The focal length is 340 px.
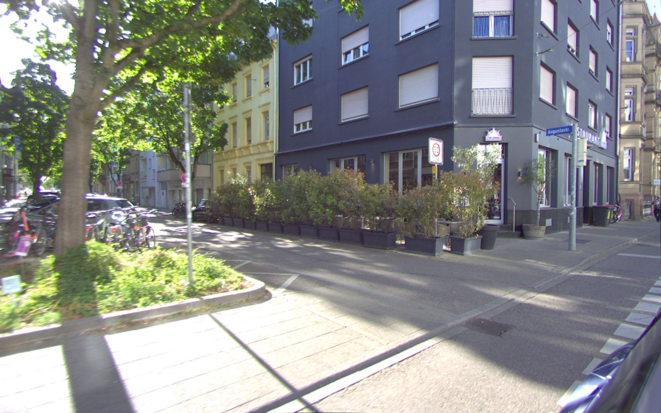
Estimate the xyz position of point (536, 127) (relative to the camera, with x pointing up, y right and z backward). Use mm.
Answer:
(2598, 7587, -12321)

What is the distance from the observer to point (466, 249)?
29.5 feet

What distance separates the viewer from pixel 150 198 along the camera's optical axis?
4518 centimetres

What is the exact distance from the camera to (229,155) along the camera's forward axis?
26790 mm

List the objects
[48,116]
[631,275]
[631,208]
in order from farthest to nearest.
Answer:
[48,116] > [631,208] > [631,275]

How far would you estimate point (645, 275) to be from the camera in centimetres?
672

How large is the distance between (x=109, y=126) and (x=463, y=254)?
2372 centimetres

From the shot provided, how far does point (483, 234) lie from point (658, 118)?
1231 inches

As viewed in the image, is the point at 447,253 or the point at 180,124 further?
the point at 180,124

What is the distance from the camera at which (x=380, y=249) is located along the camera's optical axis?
9541 mm

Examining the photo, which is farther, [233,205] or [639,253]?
[233,205]

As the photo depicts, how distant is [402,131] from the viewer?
14298 mm

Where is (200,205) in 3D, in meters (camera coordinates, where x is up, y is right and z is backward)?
(-0.18, -7.84, -21.35)

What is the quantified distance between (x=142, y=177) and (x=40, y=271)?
4789cm

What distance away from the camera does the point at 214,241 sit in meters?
11.9

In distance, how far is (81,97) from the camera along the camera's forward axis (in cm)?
556

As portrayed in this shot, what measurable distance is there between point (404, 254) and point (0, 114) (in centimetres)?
2808

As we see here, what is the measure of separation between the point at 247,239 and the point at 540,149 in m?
11.8

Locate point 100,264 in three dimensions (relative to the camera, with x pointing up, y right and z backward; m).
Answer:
(-0.94, -3.56, -5.37)

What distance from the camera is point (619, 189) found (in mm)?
22257

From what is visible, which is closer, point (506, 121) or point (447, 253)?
point (447, 253)

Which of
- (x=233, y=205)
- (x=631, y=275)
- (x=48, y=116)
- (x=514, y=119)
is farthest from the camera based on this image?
(x=48, y=116)

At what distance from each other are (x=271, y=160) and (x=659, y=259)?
18697mm
